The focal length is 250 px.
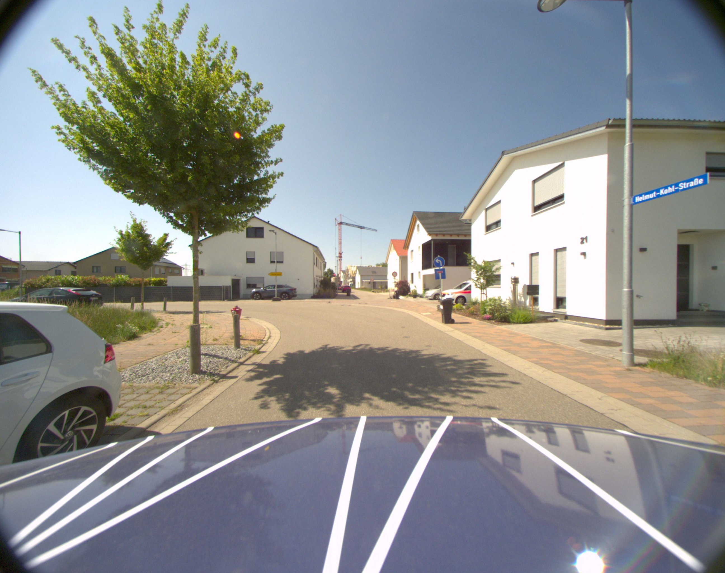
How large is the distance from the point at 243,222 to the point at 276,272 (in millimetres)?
23929

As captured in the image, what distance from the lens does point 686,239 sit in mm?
8337

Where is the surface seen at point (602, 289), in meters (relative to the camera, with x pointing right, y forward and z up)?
(7.09, 7.56, 0.00)

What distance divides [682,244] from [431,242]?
60.9ft

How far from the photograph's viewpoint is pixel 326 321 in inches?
469

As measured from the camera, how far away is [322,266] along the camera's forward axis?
42.3 metres

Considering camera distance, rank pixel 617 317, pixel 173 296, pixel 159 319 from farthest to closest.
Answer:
1. pixel 173 296
2. pixel 159 319
3. pixel 617 317

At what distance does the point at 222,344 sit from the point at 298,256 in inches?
887

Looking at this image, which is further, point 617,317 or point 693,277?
point 693,277

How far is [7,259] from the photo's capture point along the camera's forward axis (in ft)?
178

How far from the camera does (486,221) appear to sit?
47.5 ft

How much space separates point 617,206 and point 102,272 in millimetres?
75258

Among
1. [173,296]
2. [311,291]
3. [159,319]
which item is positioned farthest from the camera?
[311,291]

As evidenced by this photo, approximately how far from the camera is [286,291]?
1000 inches

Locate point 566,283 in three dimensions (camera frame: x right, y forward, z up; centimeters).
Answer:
(718, 902, 21)

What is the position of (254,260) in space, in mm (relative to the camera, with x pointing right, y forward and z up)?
(-12380, 28708, 3199)

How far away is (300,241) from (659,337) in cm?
2771

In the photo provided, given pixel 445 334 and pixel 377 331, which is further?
pixel 377 331

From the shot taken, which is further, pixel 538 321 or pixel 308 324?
pixel 308 324

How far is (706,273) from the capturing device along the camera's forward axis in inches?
321

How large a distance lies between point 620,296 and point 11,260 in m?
96.2

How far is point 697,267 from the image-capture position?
838 cm

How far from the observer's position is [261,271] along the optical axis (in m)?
28.7
